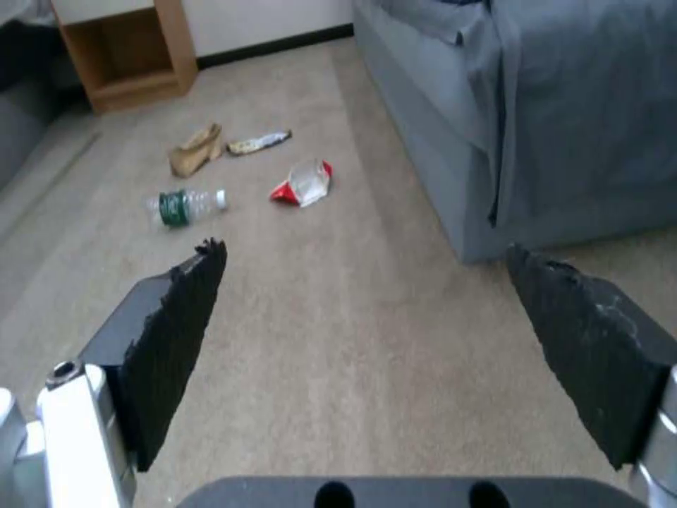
### the depth at the spot at pixel column 446, row 286 (m)?
0.58 m

### Which is nearer to the camera, would you say: the spot at pixel column 297, row 106 or the spot at pixel column 296, row 299?
The spot at pixel column 296, row 299

### Please report the distance between the lens and the spot at pixel column 25, row 209. Measure in m.
1.00 m

### How far do you reckon the spot at pixel column 25, row 209 is from the spot at pixel column 446, row 286 (m)?
1.19 m

### Can you tell if the spot at pixel column 480, row 330 is closer to the camera than the spot at pixel column 241, row 156?
Yes

### how far away is the spot at pixel column 478, row 125 from the spot at pixel column 241, row 156
Measure in m.
0.76 m

